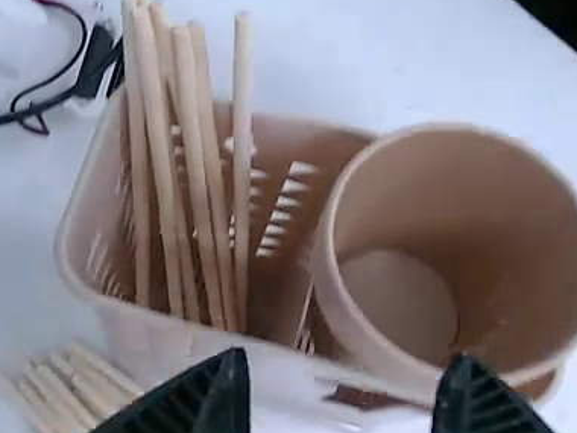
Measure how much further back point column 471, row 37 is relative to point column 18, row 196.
8.3 cm

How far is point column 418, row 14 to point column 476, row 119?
7.6 cm

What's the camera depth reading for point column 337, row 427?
33.6 cm

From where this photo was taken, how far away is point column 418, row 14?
43.2 cm

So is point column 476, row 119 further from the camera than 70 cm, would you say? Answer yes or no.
no

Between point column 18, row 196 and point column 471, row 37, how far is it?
28.2 cm

